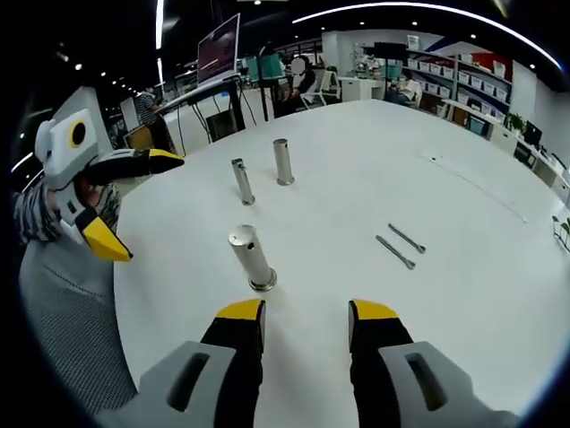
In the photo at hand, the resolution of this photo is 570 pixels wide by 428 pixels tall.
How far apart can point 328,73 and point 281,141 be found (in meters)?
3.355

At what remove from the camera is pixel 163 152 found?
183mm

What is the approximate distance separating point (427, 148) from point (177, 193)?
1.771 ft

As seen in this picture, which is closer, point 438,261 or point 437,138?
point 438,261

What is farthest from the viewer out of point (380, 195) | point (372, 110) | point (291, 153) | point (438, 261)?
point (372, 110)

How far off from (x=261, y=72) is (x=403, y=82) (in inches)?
131.25

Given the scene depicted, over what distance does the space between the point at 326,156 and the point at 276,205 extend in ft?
0.495

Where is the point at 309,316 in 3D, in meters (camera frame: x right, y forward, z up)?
(0.019, 0.135, -0.081)

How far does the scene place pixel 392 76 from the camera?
2.460 metres

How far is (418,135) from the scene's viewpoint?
39.8 cm

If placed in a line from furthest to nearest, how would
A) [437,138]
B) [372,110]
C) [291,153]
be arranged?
[372,110] → [437,138] → [291,153]

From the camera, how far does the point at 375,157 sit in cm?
30.8

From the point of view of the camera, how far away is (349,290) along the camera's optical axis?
146mm

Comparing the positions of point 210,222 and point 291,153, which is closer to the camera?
point 210,222

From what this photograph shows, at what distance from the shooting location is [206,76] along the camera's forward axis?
1.838 ft

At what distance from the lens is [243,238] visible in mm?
121

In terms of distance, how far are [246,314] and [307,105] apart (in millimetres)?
2553

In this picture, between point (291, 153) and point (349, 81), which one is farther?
point (349, 81)

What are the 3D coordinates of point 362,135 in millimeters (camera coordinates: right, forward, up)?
(181, 396, 189)

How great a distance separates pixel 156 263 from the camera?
194 millimetres

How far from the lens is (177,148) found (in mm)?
1639

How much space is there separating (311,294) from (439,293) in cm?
12.3

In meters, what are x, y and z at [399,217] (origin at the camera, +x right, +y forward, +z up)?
(0.135, 0.197, -0.004)
